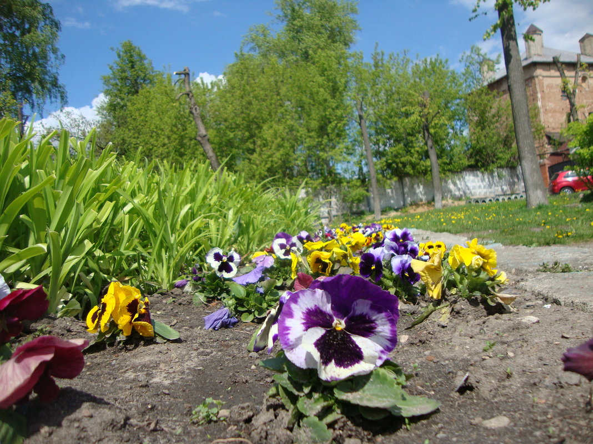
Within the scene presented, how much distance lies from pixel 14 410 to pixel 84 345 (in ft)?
0.67

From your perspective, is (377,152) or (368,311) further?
(377,152)

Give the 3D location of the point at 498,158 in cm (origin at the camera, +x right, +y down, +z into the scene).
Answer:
(1334, -418, 2772)

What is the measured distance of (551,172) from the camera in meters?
22.3

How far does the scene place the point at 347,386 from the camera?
1.12 m

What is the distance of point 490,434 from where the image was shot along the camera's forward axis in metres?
1.01

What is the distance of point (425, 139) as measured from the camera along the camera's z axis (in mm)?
22906

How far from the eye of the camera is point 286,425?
112 cm

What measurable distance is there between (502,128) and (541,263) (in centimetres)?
2820

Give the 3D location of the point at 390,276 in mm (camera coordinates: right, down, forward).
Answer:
(516, 300, 2314)

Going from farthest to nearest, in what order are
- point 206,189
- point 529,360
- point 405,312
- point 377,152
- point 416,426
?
point 377,152
point 206,189
point 405,312
point 529,360
point 416,426

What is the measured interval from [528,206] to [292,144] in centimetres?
1229

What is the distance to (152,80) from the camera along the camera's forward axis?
3425 cm

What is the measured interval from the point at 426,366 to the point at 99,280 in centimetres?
160

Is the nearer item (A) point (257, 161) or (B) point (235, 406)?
(B) point (235, 406)

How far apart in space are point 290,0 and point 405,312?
36097 millimetres

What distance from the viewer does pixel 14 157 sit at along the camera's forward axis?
1666 mm

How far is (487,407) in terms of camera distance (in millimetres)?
1161

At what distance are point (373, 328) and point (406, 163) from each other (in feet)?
86.3

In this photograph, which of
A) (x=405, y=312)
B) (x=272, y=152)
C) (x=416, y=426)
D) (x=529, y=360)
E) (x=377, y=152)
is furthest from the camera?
(x=377, y=152)

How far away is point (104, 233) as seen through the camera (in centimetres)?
224

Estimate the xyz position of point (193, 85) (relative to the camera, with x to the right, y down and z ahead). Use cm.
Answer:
(-502, -669, 2045)
